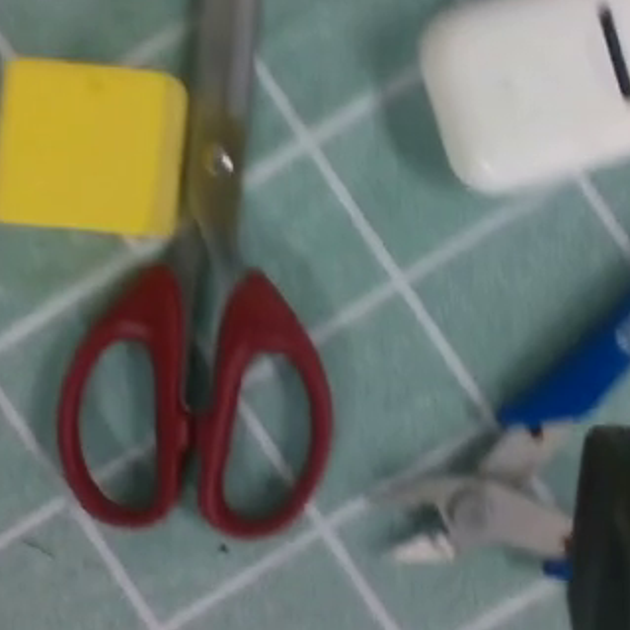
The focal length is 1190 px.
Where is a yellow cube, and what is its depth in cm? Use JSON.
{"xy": [89, 149], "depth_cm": 24.8}
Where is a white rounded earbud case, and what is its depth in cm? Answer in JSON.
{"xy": [553, 76], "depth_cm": 25.4}
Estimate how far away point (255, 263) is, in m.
0.282
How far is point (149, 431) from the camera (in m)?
0.286
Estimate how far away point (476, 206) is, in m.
0.279
